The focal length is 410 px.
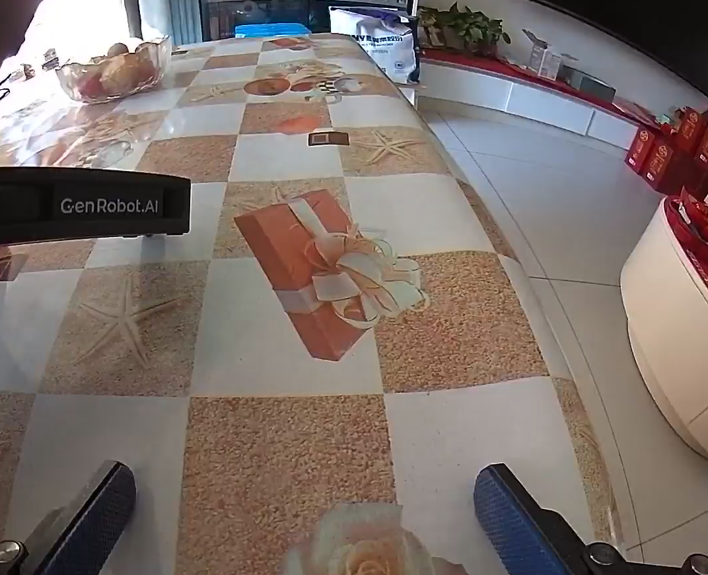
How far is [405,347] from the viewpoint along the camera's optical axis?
0.461 feet

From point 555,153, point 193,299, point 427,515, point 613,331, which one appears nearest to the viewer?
point 427,515

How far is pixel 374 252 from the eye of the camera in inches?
6.90

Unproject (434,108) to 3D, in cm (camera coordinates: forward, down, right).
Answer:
(179.4, -85.9, 40.0)

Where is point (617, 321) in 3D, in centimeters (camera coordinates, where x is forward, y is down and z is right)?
(96.9, 6.3, 74.1)

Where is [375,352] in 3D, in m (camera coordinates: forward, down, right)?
(0.138, 0.022, 0.007)

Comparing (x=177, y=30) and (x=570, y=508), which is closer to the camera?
(x=570, y=508)

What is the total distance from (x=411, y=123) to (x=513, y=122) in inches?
75.41

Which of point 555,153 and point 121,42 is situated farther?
point 555,153

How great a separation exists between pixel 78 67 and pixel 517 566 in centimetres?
45.4

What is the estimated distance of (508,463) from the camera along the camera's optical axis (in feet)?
0.365

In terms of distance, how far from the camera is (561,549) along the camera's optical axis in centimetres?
6.3

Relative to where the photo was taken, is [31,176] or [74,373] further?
[74,373]

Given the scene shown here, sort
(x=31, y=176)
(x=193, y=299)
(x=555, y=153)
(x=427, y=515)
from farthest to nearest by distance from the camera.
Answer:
1. (x=555, y=153)
2. (x=193, y=299)
3. (x=427, y=515)
4. (x=31, y=176)

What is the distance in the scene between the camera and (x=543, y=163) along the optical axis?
1.590 meters

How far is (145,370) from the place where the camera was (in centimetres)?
12.5

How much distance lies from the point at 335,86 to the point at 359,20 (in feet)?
4.457

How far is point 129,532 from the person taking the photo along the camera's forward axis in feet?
0.280

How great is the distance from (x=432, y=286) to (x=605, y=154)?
244.7cm

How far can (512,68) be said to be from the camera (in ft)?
5.799

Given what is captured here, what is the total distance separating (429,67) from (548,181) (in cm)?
71.5

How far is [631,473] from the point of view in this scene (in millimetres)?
656

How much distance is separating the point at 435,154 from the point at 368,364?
0.532ft
